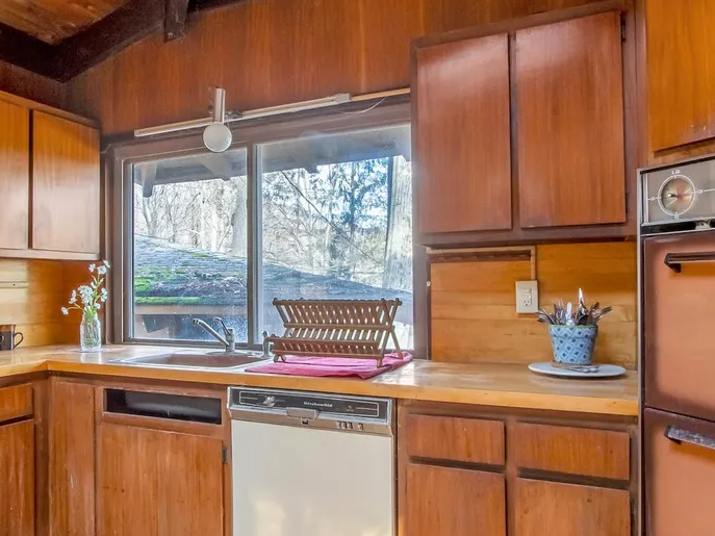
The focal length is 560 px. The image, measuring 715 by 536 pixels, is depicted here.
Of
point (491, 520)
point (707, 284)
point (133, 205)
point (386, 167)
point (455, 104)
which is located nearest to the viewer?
point (707, 284)

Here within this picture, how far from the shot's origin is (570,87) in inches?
77.6

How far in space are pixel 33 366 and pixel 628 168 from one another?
2.45m

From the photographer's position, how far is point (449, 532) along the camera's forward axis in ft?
5.76

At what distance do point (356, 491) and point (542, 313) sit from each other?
0.93 metres

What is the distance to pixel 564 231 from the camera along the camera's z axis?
6.55ft

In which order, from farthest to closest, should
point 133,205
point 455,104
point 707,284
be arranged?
1. point 133,205
2. point 455,104
3. point 707,284

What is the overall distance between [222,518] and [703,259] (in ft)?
5.82

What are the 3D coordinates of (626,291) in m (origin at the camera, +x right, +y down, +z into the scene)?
(0.99, 0.09, 2.18)

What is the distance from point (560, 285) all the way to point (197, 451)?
1548 mm

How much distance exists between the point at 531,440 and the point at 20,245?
2.46m

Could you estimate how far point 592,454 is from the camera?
1628 mm

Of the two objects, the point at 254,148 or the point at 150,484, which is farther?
the point at 254,148

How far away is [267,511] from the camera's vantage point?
78.1 inches

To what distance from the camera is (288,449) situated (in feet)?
6.41

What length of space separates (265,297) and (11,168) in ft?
4.54

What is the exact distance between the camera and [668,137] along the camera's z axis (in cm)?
155

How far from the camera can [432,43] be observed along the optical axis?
2176 millimetres

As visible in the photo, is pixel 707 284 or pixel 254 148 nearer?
pixel 707 284

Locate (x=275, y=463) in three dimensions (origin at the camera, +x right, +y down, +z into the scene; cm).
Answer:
(-30, 70, 197)

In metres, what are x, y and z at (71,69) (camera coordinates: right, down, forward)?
(-1.67, -1.15, 3.17)

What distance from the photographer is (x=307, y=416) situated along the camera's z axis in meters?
1.92

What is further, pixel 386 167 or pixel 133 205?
pixel 133 205
